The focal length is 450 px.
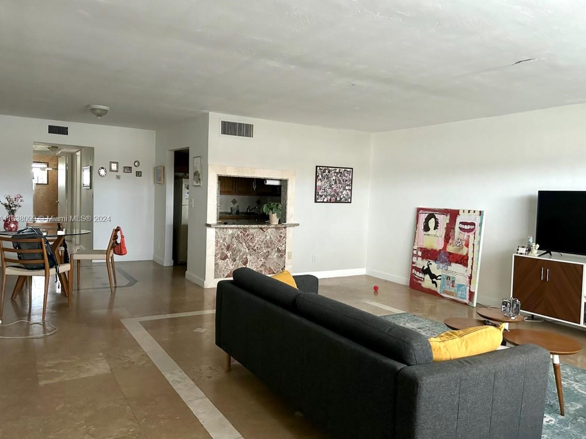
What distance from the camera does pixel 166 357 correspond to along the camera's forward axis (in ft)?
12.6

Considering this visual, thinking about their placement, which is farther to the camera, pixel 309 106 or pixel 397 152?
pixel 397 152

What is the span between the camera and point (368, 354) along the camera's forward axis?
211cm

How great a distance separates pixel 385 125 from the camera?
7.17 m

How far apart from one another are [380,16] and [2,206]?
7238mm

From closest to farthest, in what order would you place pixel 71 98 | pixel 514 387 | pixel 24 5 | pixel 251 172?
pixel 514 387, pixel 24 5, pixel 71 98, pixel 251 172

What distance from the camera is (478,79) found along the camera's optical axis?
13.9 feet

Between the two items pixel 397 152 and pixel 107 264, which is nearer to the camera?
pixel 107 264

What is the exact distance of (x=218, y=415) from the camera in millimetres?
2876

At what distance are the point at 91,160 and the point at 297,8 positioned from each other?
721 centimetres

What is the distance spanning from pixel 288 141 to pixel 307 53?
360 centimetres

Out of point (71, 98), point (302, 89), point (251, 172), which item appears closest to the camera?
point (302, 89)

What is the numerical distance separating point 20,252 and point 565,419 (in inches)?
201

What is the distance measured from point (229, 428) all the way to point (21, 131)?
6.96 m

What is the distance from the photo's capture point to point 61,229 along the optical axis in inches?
250

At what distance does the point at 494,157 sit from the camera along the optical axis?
611cm

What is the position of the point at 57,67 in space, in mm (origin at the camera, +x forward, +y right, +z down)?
(4343, -2255, -1461)

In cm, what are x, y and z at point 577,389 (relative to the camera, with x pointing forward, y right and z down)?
(346, 218, 130)

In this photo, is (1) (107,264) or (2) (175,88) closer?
(2) (175,88)

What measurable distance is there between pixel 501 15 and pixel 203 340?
3.55 metres

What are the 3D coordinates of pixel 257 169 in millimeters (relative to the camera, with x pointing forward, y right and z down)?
(6962, -545, -764)

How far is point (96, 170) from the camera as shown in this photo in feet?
27.3

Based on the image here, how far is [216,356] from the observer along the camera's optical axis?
12.8 ft
